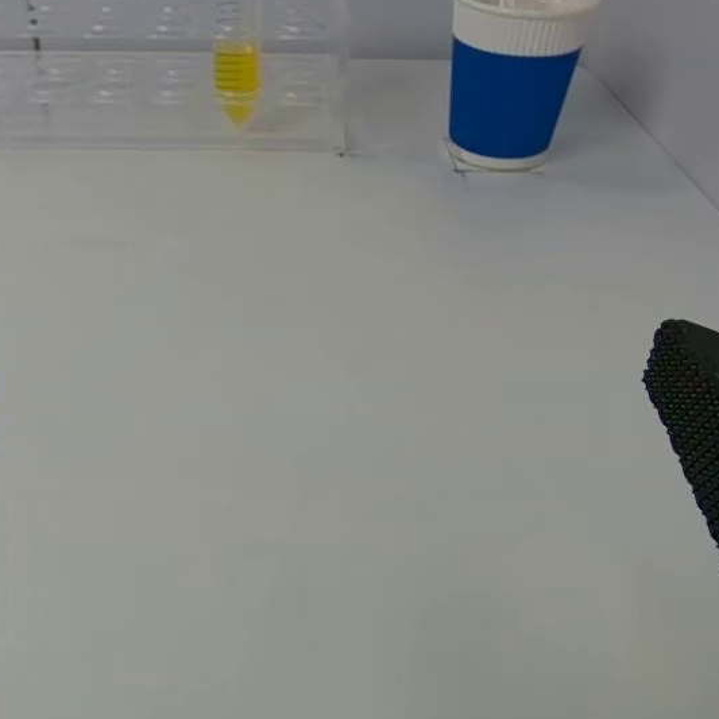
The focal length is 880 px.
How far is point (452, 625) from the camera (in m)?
0.258
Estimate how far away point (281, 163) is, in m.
0.508
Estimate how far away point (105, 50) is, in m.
0.650
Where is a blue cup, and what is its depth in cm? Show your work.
Position in the image: (515, 42)
Opposite edges: (452, 70), (572, 75)
Span in the image = √((572 - 452)² + (75 - 70)²) = 120 px
Actual span ≈ 6.4 cm
Depth = focal length × actual span / span in the image = 880 × 6.4 / 120 = 46.9 cm
